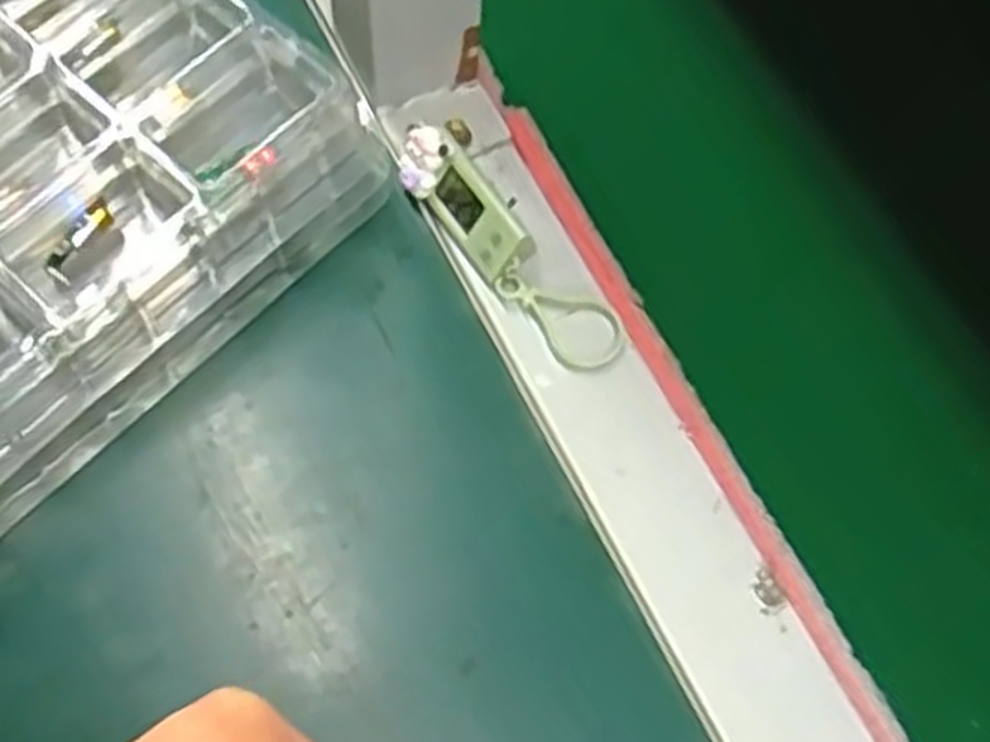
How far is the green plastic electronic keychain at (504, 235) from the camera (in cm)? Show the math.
Endpoints: (407, 128), (606, 367)
Real span ≈ 10.2 cm
Apparent span = √((606 − 407)² + (367 − 128)²) = 311 px
Focal length ≈ 1070 px
Distance = focal length × real span / apparent span = 1070 × 10.2 / 311 = 35.1 cm
